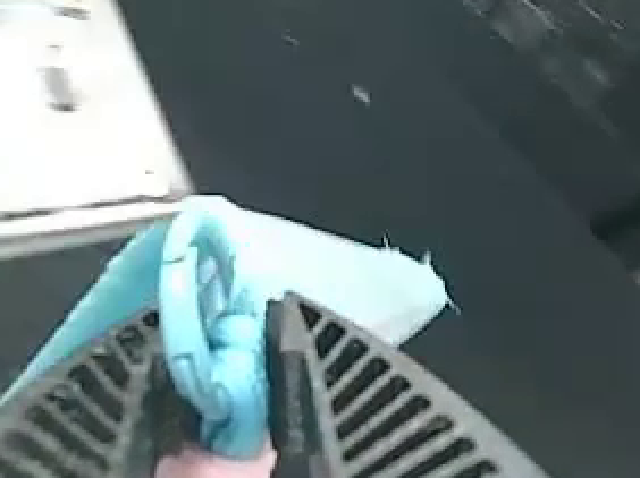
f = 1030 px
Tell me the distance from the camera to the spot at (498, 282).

18.3 inches from the camera.

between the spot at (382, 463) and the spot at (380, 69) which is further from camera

The spot at (380, 69) sits farther back.

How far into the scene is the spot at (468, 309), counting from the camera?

The spot at (468, 309) sits about 17.7 inches away.

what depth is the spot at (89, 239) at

Estimated at 15.6 inches.

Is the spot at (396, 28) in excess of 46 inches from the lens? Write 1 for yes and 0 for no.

0

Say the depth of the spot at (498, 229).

19.1 inches, roughly.

